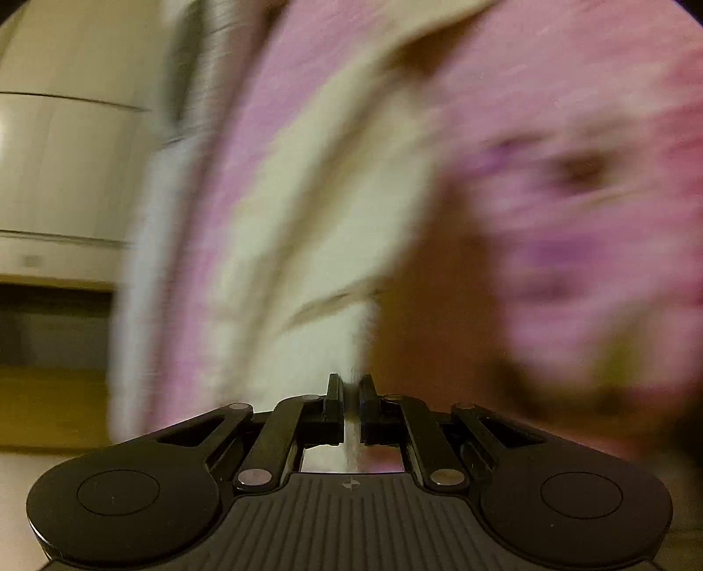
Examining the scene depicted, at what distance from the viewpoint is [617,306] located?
5.13 inches

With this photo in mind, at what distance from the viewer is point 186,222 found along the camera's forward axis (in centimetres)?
64.7

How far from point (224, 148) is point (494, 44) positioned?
0.502 m

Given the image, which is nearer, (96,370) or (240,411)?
(240,411)

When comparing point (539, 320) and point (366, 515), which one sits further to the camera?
point (539, 320)

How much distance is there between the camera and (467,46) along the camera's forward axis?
19.6 centimetres

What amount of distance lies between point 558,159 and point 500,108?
2.35 inches

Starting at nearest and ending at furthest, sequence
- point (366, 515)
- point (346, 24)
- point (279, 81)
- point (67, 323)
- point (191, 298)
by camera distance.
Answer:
point (366, 515) < point (346, 24) < point (279, 81) < point (191, 298) < point (67, 323)

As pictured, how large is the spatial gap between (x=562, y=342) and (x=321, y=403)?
143 millimetres

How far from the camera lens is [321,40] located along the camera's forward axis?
345 mm

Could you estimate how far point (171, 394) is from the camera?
70.0 cm

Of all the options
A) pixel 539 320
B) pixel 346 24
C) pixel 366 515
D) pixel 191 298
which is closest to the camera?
pixel 366 515

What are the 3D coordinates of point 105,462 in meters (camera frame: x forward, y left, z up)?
(0.049, 0.051, -0.034)

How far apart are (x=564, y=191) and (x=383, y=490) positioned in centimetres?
18.9

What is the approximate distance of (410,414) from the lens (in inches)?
3.37

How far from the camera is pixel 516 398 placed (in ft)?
0.566

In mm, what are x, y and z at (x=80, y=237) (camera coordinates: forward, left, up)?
(1528, 1674, 405)

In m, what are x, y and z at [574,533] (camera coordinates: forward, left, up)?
(0.033, -0.037, -0.038)

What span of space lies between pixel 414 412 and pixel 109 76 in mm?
2281

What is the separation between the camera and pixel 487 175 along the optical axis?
0.192 m

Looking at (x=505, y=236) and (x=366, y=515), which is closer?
(x=366, y=515)

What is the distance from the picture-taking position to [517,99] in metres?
0.171

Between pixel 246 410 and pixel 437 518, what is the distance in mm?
60
